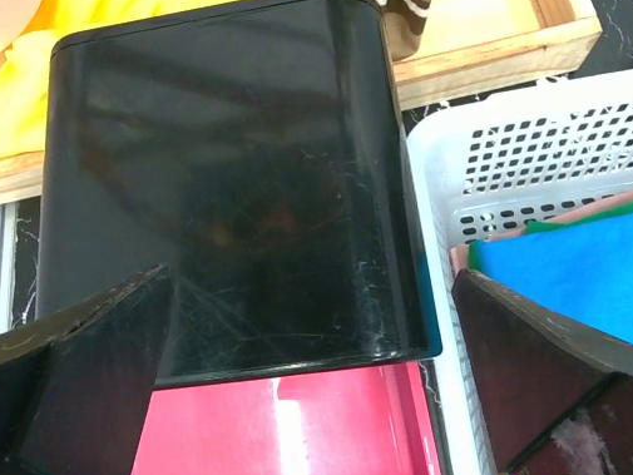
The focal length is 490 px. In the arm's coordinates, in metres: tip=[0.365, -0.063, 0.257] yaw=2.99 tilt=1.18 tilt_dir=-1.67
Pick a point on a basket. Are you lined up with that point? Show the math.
Basket: pixel (509, 161)
Where the gripper would land if it went straight down: (335, 305)
Gap right in the image ≈ 0.111 m
Gap up in the image ≈ 0.118 m
Image right, in the arm's axes = (cos(yaw), sin(yaw)) = (cos(2.99), sin(2.99)) = (-0.989, 0.151)
Image up, in the arm's axes = (-sin(yaw), cos(yaw)) = (-0.151, -0.989)
Move = gap right × image right + gap up × image up = 0.111 × (-0.989, 0.151) + 0.118 × (-0.151, -0.989) = (-0.128, -0.100) m
Goal = tip + move = (0.365, -0.063) + (-0.128, -0.100) = (0.237, -0.163) m
Length of the move = √((-0.128)² + (-0.100)²) = 0.162 m
Lined up (within 0.02 m)? 0.162 ≥ 0.02, so no
